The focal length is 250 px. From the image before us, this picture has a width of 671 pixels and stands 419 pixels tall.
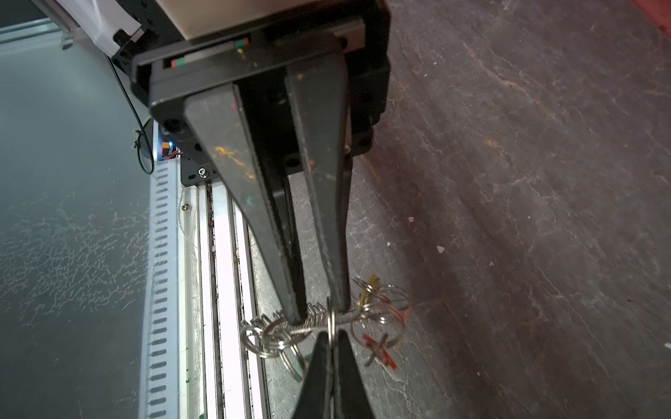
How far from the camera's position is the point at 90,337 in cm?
29.1

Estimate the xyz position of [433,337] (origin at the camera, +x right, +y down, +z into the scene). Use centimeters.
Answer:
(10.8, 13.3, 28.4)

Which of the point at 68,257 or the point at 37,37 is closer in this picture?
the point at 68,257

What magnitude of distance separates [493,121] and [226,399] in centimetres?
48.1

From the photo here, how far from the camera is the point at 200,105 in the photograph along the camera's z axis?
0.285ft

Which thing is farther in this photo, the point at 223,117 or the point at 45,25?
the point at 45,25

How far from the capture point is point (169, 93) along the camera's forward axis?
0.09 meters

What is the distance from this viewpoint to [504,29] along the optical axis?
17.08 inches

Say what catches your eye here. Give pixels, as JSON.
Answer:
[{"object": "keyring", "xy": [280, 335]}, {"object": "red key", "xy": [376, 350]}, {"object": "yellow key", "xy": [373, 284]}]

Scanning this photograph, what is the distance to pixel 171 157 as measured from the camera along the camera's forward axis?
36.9 centimetres

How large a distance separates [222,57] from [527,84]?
47.1 cm

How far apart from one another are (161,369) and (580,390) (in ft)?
1.46

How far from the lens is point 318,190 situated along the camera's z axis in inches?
3.32

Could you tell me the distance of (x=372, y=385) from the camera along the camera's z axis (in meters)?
0.27

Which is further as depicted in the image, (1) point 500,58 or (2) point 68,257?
(1) point 500,58

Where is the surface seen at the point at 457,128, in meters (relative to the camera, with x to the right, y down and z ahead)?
(0.178, -0.111, 0.372)

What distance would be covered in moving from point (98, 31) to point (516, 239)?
491 millimetres

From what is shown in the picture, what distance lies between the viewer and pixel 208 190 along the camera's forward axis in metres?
0.35
